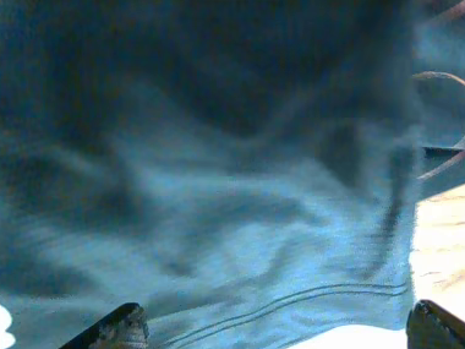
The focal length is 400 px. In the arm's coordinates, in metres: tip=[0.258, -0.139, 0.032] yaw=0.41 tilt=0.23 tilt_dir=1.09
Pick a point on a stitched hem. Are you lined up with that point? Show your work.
Stitched hem: at (288, 303)
Going straight down, the gripper lands at: (253, 242)
Error right in the image ≈ 0.012 m
Error up in the image ≈ -0.025 m
Image right, in the arm's axes = (cos(yaw), sin(yaw)) = (cos(0.41), sin(0.41)) = (0.917, 0.399)
Image up, in the arm's axes = (-sin(yaw), cos(yaw)) = (-0.399, 0.917)
Move = error right × image right + error up × image up = 0.012 × (0.917, 0.399) + (-0.025) × (-0.399, 0.917) = (0.021, -0.018) m
Target = tip + move = (0.258, -0.139) + (0.021, -0.018) = (0.279, -0.157) m
Distance to move = √(0.021² + (-0.018)²) = 0.028 m
Lined up (within 0.02 m)? 0.028 ≥ 0.02, so no
